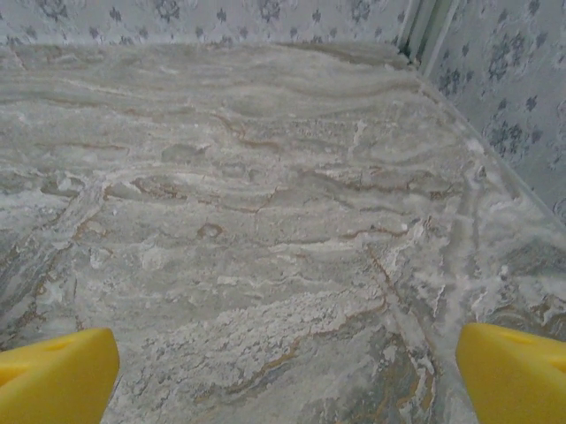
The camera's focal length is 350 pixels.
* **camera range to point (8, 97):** 28 centimeters
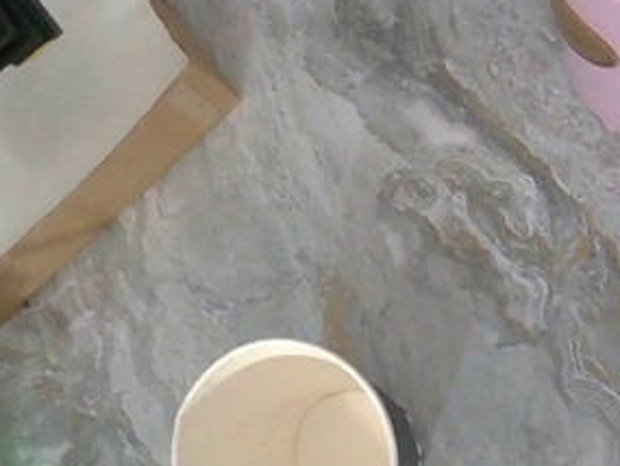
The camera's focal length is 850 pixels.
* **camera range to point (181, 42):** 45 centimeters
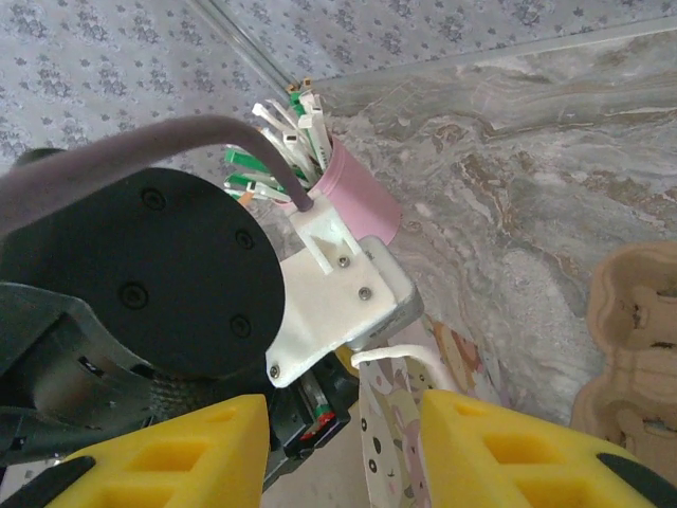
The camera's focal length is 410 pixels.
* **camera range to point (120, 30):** 70 centimeters
